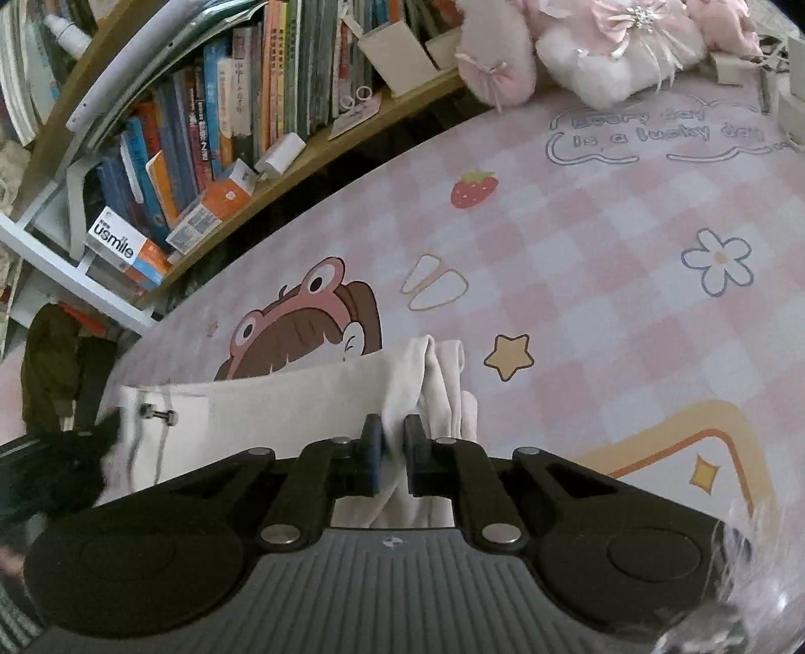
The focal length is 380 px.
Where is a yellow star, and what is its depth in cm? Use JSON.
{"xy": [509, 356], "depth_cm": 18.0}
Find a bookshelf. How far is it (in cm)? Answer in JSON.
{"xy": [212, 126], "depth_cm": 37.3}
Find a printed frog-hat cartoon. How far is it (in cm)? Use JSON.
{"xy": [307, 322], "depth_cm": 28.7}
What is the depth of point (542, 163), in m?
0.23
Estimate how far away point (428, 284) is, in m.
0.23
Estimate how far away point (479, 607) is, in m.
0.04
